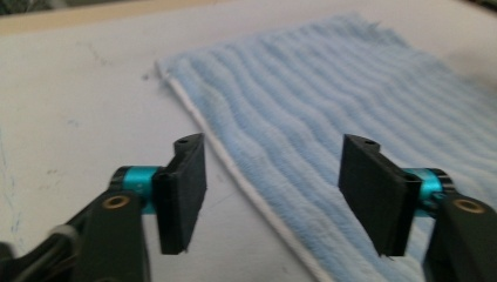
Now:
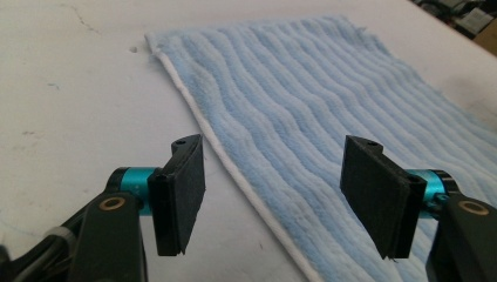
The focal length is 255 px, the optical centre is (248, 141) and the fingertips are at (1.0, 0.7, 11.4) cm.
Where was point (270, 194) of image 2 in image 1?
[289, 213]
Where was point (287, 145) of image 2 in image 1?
[305, 157]
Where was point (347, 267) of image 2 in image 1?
out of view
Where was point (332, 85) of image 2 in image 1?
[348, 87]
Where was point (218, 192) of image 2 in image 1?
[236, 214]
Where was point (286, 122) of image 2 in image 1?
[301, 134]
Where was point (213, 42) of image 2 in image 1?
[222, 60]
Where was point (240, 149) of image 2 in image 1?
[256, 168]
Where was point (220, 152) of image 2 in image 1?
[235, 172]
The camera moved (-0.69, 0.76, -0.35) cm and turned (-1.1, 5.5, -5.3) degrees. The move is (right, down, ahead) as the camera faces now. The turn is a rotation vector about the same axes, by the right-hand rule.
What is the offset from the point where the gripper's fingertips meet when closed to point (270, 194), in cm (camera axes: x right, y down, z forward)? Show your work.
Same point in image 1: (289, 213)
Lens distortion: small
Without the rotation = (289, 213) rotated by (1.1, -5.5, 5.3) degrees = (258, 209)
Shift in y = 209 - 194 = 15 px
Pixels from centre = 209 - 141 = 68 px
Depth = (focal length * move down - pixels from centre * move ahead) / shift = (255 * 0.76 - 68 * (-0.35)) / 15 = (193.8 - (-23.8)) / 15 = 217.6 / 15 = 14.5 cm
Right of the camera = (x - centre x) * depth / focal length = (270 - 248) * 14.5 / 255 = 1.3 cm
Down from the camera = (y - centre y) * depth / focal length = (194 - 141) * 14.5 / 255 = 3.0 cm
From the fingertips = (right, down, depth) - fingertips = (1.3, 3.0, 14.5) - (1.0, 0.7, 11.4) = (0.3, 2.3, 3.1) cm
Between the fingers? no
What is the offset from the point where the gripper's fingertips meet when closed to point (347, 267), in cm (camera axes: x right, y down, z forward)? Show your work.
Same point in image 1: out of view, so can't triangulate
Depth by eye: about 12.9 cm
Right of the camera = (x - centre x) * depth / focal length = (347 - 248) * 12.9 / 255 = 5.0 cm
Down from the camera = (y - centre y) * depth / focal length = (267 - 141) * 12.9 / 255 = 6.4 cm
From the fingertips = (right, down, depth) - fingertips = (5.0, 6.4, 12.9) - (1.0, 0.7, 11.4) = (4.0, 5.7, 1.5) cm
Between the fingers? no
